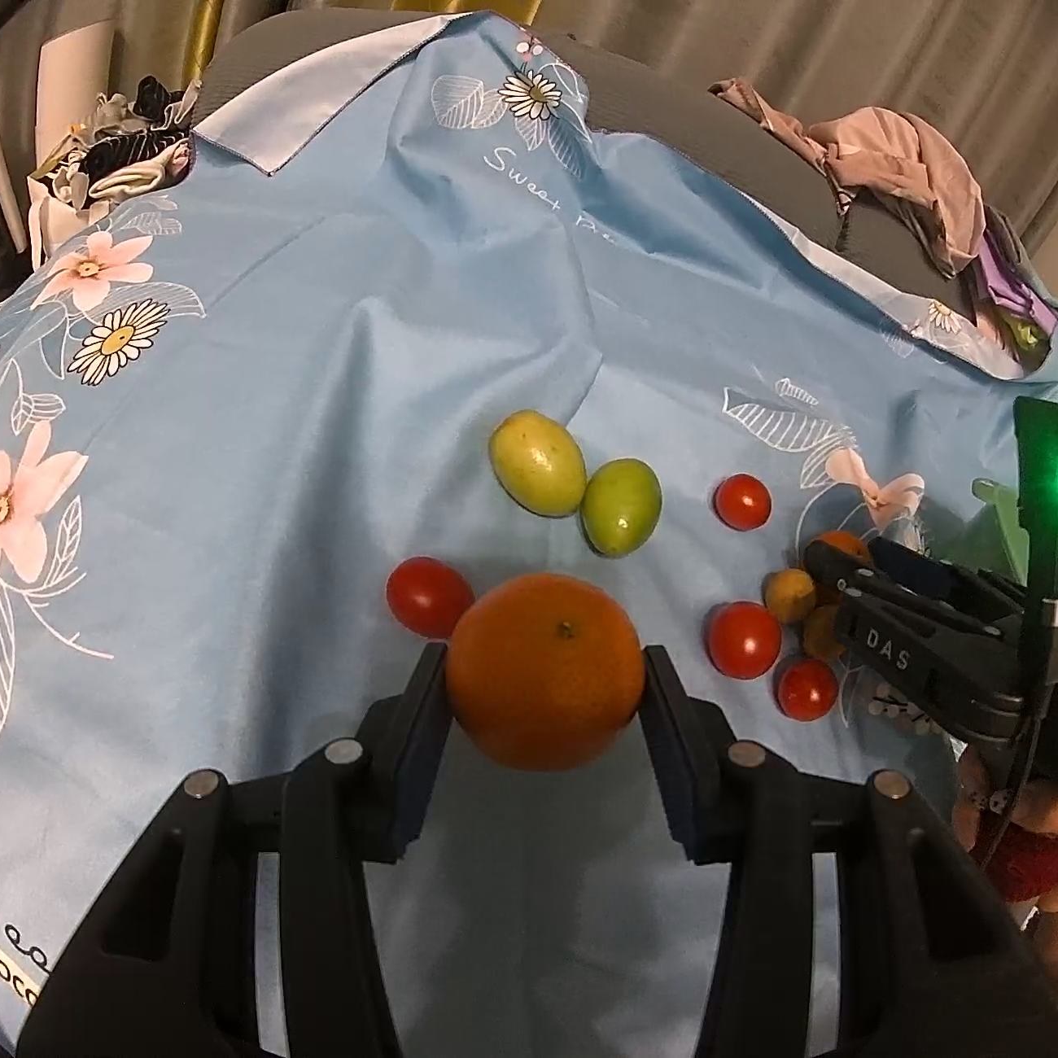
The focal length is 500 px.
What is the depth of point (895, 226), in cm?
43.6
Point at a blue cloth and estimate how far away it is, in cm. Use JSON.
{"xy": [172, 479], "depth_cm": 15.8}
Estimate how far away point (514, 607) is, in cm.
10.3
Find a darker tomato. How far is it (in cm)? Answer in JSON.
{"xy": [805, 688], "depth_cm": 18.0}
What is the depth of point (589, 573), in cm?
20.0
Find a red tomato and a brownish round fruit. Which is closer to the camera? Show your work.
Red tomato: at (430, 596), depth ~ 15.3 cm
Brownish round fruit: at (543, 659), depth ~ 9.4 cm
Comparison: 9.4 < 15.3
Closer: brownish round fruit
